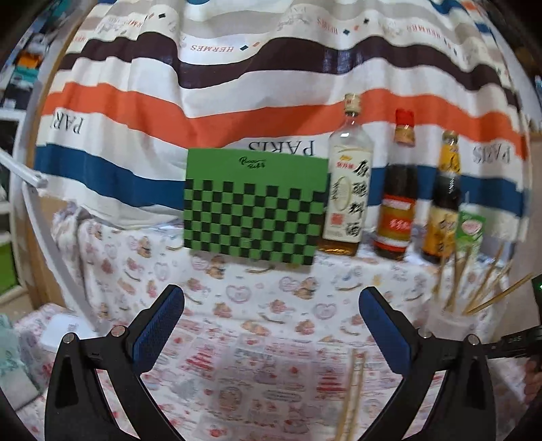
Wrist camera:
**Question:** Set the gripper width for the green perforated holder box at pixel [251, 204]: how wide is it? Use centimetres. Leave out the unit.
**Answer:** 17.3

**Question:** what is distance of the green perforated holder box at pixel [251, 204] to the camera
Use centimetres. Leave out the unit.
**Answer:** 24.4

